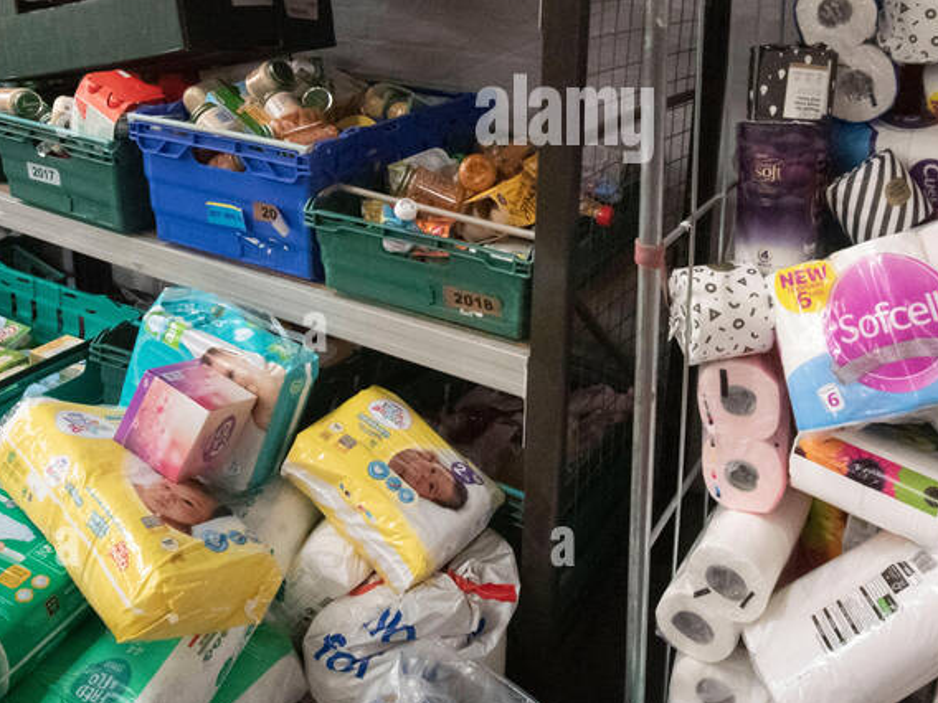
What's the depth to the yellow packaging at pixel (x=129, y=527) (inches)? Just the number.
41.4
